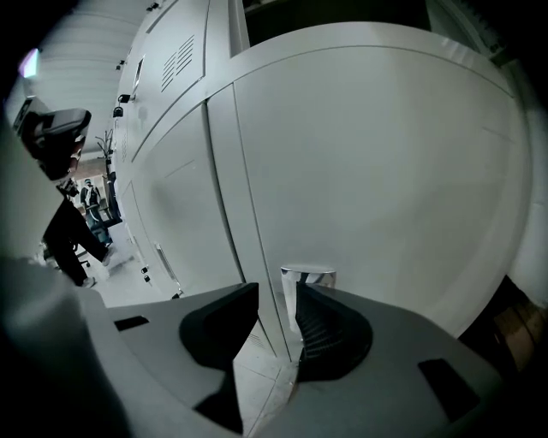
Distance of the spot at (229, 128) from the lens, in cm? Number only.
8.2

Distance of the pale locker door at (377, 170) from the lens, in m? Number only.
0.059

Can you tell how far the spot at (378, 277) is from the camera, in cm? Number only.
7.4

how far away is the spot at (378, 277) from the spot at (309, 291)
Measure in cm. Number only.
5.2

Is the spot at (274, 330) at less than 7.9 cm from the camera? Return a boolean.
false

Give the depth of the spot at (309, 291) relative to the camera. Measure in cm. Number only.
8.6

